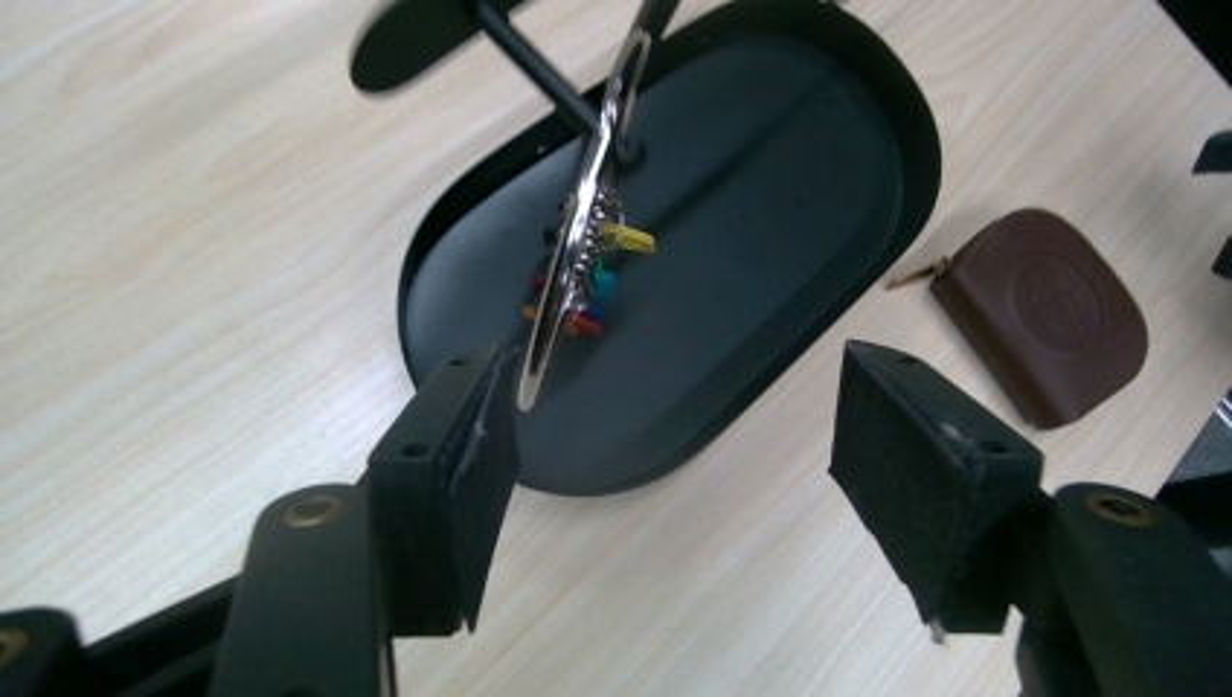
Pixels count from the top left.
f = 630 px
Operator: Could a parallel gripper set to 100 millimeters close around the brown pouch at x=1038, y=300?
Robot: Yes
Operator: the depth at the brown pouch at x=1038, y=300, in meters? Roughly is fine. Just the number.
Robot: 0.32
